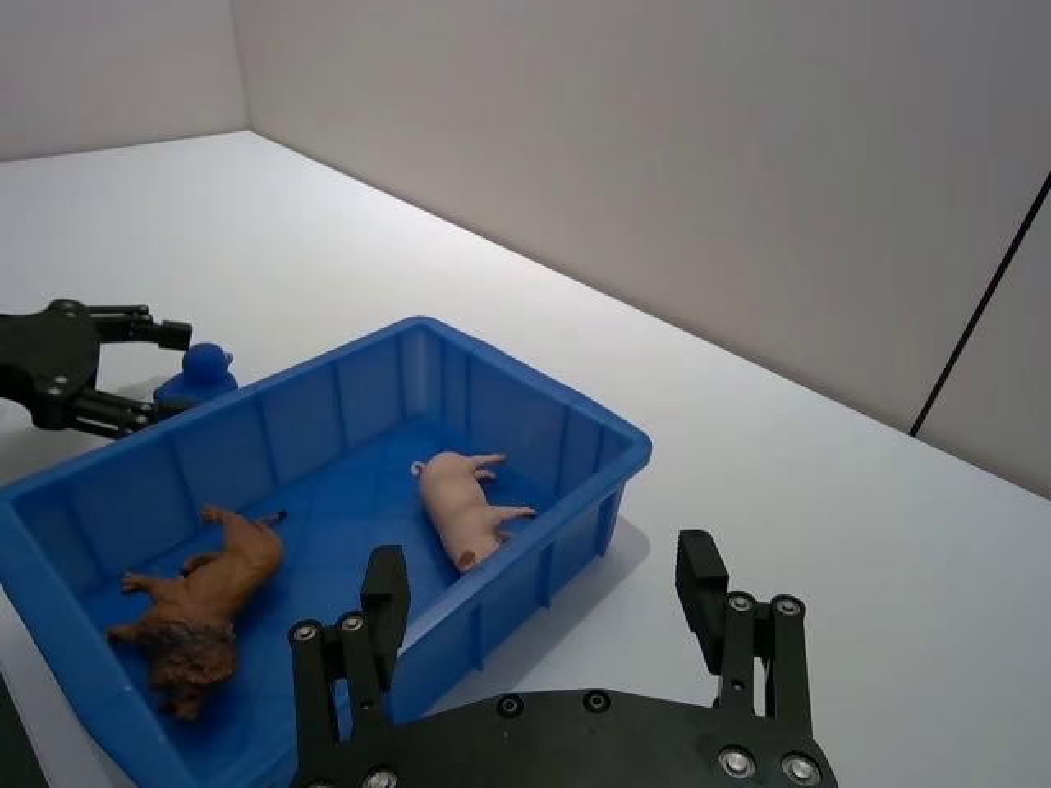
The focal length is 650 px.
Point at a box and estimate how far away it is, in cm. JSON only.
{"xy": [319, 442], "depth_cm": 37.6}
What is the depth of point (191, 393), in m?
0.410
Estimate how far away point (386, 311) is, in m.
0.562
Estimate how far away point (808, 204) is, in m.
0.460
